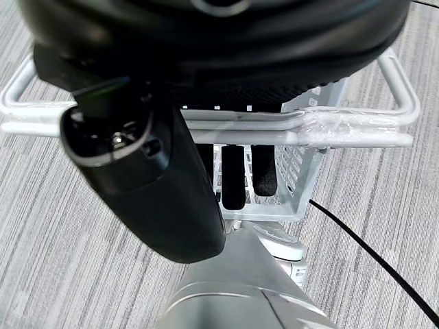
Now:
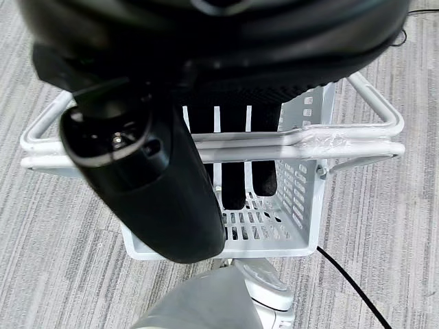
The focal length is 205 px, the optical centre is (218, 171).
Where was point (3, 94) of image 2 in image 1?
hidden
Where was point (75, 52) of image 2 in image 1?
on the gripper
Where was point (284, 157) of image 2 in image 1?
moved
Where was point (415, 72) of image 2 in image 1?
out of view
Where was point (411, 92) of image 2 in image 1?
out of view
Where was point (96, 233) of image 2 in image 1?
hidden
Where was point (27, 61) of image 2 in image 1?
hidden
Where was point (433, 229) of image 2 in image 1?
out of view
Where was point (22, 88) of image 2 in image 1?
hidden
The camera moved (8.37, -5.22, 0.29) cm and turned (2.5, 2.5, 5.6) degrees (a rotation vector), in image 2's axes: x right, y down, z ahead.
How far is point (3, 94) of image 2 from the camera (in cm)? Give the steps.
Same point in image 1: hidden, so can't triangulate
Depth by eye ≈ 76.4 cm
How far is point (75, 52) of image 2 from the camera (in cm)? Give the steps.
Same point in image 1: it moves with the camera, so can't triangulate
Depth by eye ≈ 4.6 cm
